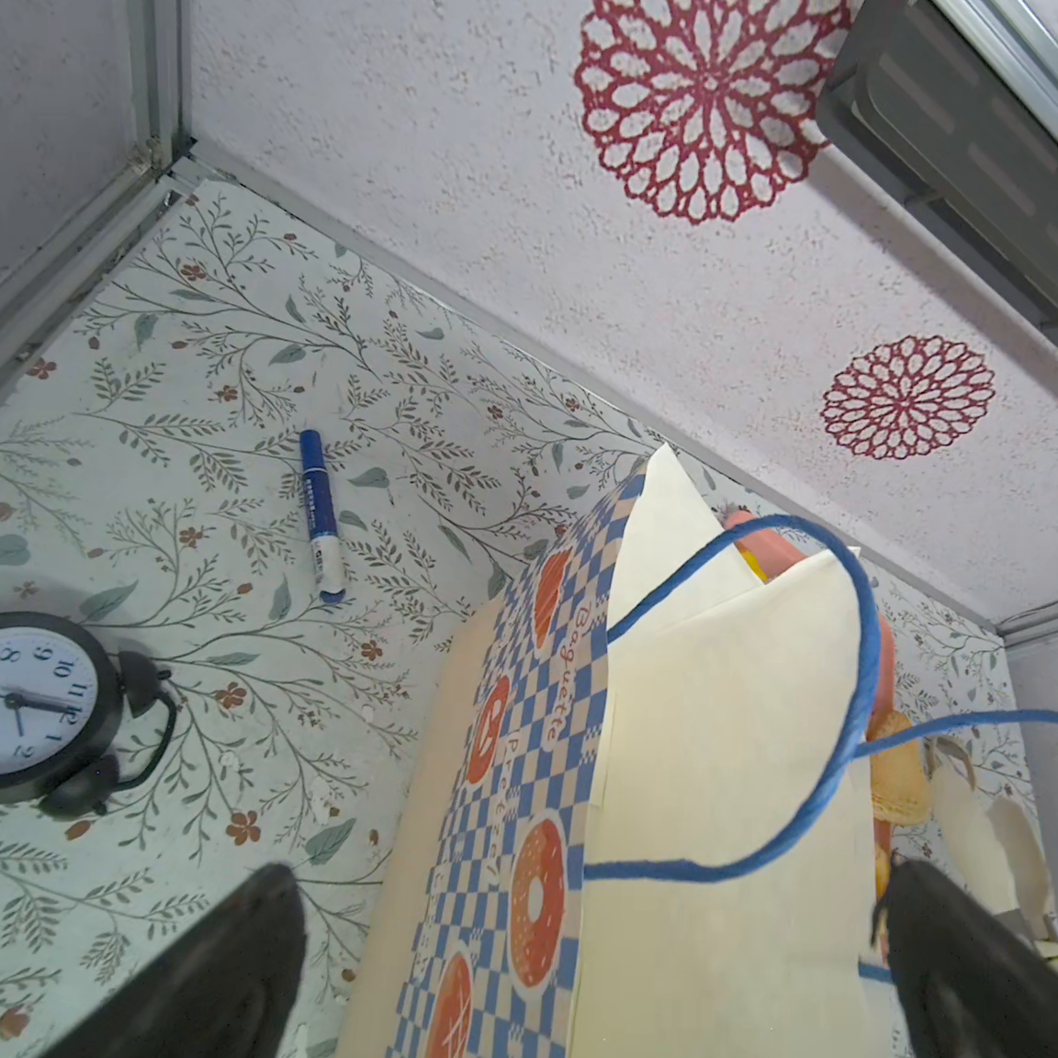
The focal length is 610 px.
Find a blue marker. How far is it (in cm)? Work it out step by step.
Location: (320, 518)
Opposite edges: (308, 430), (334, 602)
Apparent span = √((334 - 308)² + (602 - 430)²) = 174 px
Actual span ≈ 13.1 cm
Depth = focal length × actual span / apparent span = 610 × 13.1 / 174 = 45.9 cm
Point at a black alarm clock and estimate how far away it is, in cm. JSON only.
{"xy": [3, 714], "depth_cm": 31.6}
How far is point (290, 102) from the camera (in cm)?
53.0
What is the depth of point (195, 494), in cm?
42.9
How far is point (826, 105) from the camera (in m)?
0.380
